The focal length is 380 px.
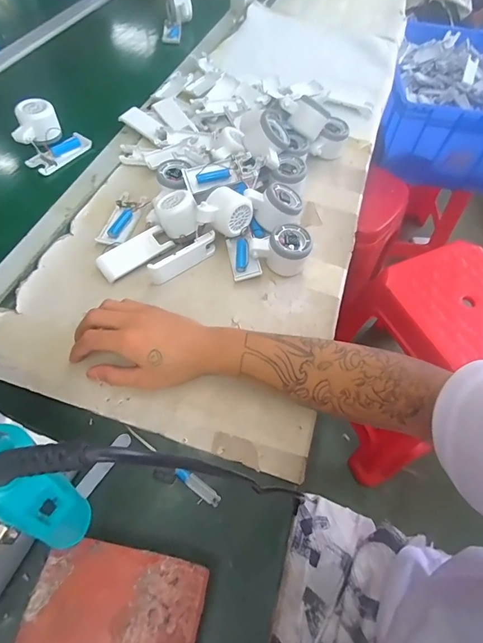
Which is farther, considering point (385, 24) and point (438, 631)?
point (385, 24)

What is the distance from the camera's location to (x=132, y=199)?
23.16 inches

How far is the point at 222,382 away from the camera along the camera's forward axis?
0.46m

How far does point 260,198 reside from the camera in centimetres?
53.9

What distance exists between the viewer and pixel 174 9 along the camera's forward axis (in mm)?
890

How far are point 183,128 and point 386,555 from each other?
2.371 feet

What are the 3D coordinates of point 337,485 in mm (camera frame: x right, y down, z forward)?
(269, 456, 1097)

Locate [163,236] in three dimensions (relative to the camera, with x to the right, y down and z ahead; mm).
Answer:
(-112, -123, 547)

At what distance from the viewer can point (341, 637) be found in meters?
0.46

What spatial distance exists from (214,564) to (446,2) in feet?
5.89

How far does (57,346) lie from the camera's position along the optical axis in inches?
18.26

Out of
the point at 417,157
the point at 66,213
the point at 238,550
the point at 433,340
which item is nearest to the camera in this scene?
the point at 238,550

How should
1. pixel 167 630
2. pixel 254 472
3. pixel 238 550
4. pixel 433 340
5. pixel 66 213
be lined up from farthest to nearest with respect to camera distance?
pixel 433 340 > pixel 66 213 > pixel 254 472 > pixel 238 550 > pixel 167 630

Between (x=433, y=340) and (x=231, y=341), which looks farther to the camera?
(x=433, y=340)

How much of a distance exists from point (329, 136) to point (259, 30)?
0.51 metres

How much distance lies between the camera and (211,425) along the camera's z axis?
1.419ft

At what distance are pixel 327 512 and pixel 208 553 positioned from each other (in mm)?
257

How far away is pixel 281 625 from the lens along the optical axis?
0.52 m

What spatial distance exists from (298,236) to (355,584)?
1.457 feet

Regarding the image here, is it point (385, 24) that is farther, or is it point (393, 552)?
point (385, 24)

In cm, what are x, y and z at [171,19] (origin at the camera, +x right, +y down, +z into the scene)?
(-17.3, -74.8, 90.6)

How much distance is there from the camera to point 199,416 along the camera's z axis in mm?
436

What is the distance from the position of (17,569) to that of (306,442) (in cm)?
29.0
